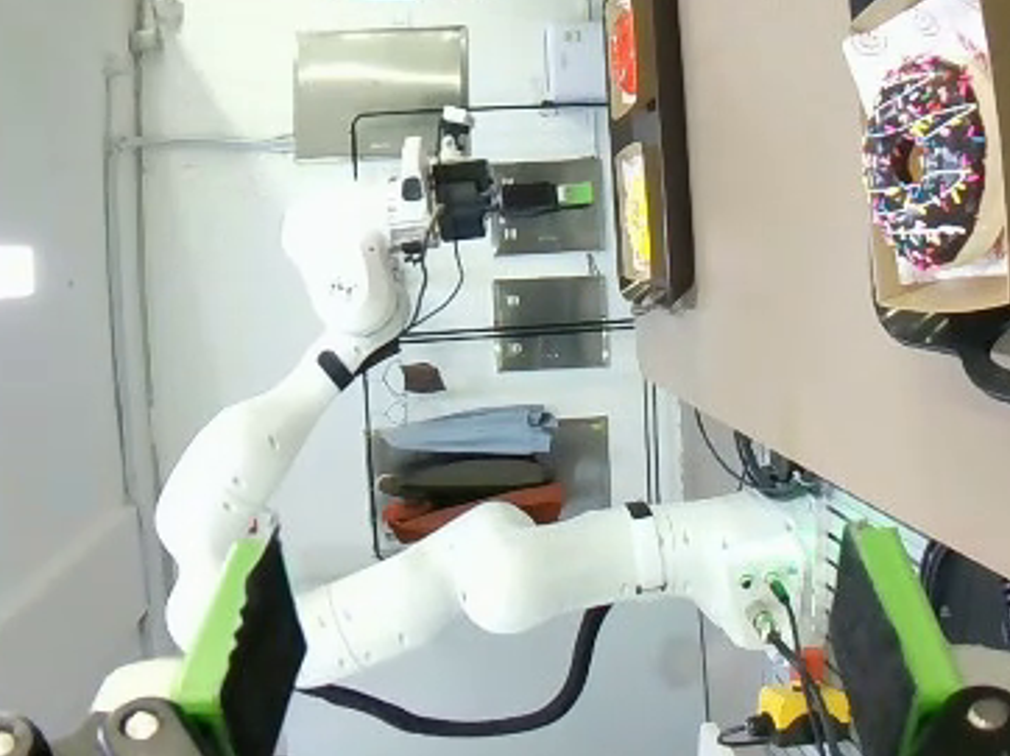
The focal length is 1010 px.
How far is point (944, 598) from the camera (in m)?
0.729
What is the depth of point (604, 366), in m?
4.486
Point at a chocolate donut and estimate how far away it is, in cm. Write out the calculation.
Location: (924, 124)
Edges: (924, 59), (924, 269)
Size in the image = 269 - 59 = 210 px
True size ~ 8.9 cm
Distance = focal length * true size / size in the image = 1010 * 8.9 / 210 = 42.8 cm
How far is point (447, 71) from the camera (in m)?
4.408
